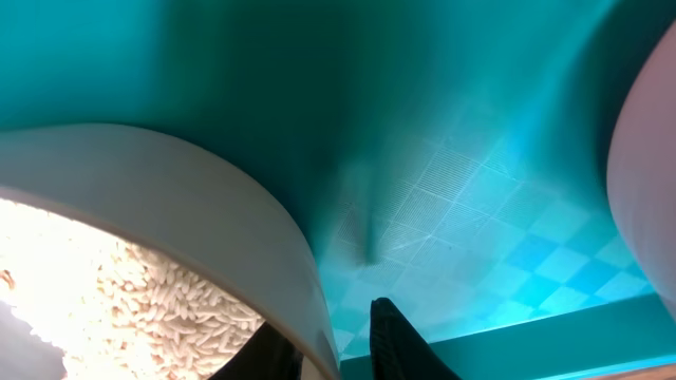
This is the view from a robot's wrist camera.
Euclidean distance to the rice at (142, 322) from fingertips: 6 cm.
